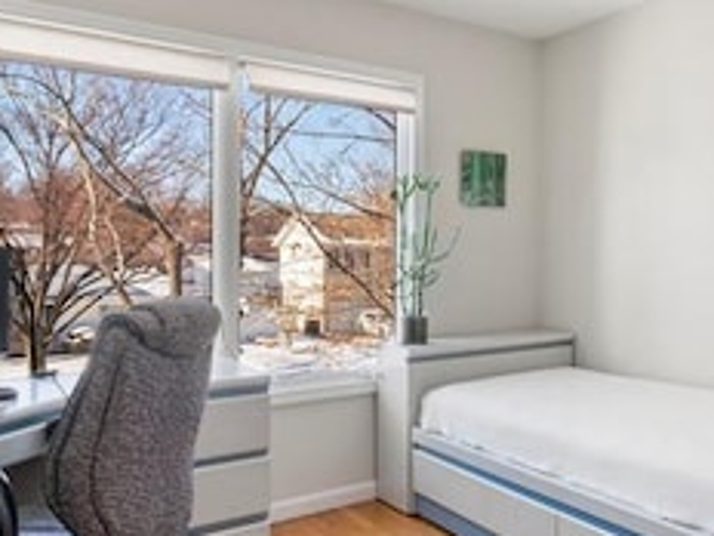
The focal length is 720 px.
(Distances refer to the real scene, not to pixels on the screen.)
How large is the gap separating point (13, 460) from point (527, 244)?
2.77 m

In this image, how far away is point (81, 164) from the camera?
10.7 ft

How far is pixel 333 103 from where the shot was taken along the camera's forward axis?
3.76 meters

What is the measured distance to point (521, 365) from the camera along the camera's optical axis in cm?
374

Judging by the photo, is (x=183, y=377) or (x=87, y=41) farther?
(x=87, y=41)

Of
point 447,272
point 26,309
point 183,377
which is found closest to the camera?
point 183,377

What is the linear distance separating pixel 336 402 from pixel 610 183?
1.82 meters

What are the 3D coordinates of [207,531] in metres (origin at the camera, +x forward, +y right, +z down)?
(2.79, -0.47, 0.92)

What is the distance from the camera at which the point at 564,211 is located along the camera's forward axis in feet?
13.2

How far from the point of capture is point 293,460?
358 cm

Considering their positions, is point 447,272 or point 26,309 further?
point 447,272

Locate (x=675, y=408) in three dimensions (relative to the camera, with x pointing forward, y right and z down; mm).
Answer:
(2727, 1306, 567)

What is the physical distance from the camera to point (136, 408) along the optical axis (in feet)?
6.41

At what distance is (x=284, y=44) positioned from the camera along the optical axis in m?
3.54

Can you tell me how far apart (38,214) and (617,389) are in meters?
2.51

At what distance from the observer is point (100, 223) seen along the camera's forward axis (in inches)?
129

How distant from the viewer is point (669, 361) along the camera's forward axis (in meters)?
3.35

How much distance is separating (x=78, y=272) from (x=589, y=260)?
8.06 ft

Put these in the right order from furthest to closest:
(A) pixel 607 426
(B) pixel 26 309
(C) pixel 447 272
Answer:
(C) pixel 447 272, (B) pixel 26 309, (A) pixel 607 426

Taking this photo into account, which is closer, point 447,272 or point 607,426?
point 607,426

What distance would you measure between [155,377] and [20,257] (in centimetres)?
139

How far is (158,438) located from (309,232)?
1855 mm

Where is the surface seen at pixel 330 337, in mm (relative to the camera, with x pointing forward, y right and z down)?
(3823, -70, 343)
